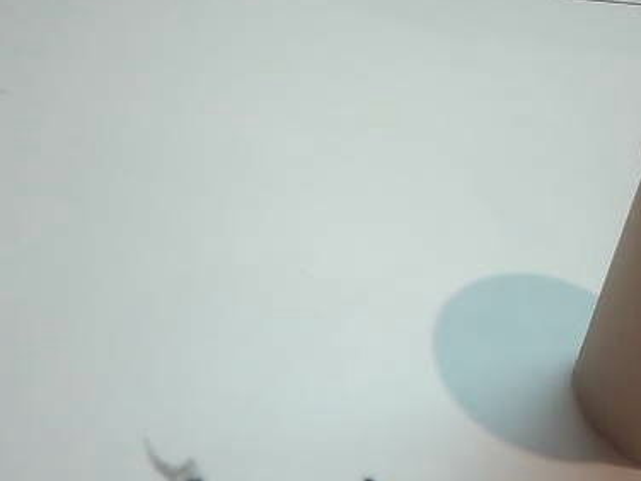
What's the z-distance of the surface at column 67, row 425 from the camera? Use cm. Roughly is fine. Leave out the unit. 23
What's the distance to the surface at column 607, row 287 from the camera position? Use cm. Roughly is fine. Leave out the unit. 23
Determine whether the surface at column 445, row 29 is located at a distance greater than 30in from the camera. Nope
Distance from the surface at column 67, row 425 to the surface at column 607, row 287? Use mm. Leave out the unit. 162
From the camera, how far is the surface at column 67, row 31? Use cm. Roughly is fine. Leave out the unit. 39
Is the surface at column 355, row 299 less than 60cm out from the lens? Yep
